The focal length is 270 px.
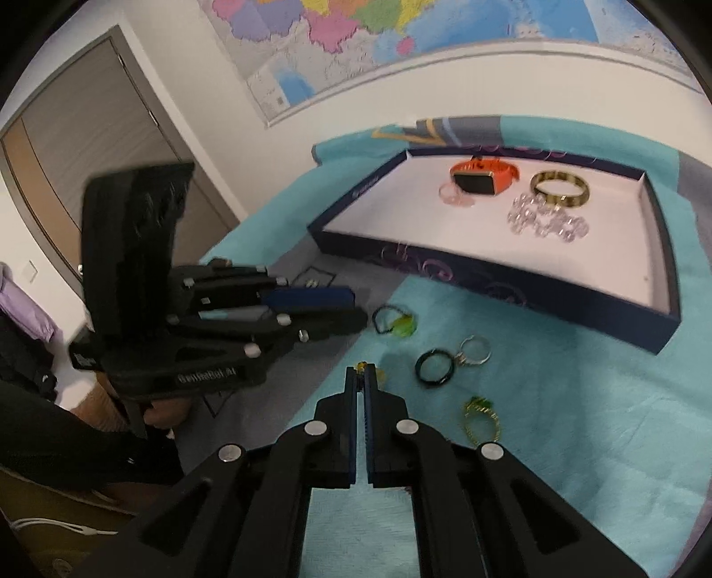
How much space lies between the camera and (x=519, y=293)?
0.134 meters

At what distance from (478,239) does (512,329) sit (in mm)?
85

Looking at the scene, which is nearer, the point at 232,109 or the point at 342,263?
the point at 342,263

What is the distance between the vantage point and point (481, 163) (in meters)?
0.245

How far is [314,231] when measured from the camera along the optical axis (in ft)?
0.810

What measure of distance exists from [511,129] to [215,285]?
0.375 m

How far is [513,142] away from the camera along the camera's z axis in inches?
10.51

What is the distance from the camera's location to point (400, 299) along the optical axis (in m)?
0.188

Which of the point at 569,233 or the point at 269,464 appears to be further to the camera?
the point at 569,233

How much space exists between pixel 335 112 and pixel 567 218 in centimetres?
48.7

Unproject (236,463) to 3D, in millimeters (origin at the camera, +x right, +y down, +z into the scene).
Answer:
(-33, 42, 60)

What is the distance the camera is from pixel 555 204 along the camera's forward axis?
0.576ft

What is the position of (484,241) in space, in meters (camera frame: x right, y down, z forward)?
(0.097, -0.050, 0.187)

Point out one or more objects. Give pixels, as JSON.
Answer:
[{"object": "small amber bead", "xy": [362, 367]}]

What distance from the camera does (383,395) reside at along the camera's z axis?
98mm

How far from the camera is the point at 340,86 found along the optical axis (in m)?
0.391

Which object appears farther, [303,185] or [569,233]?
[303,185]

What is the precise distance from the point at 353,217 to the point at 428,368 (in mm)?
186
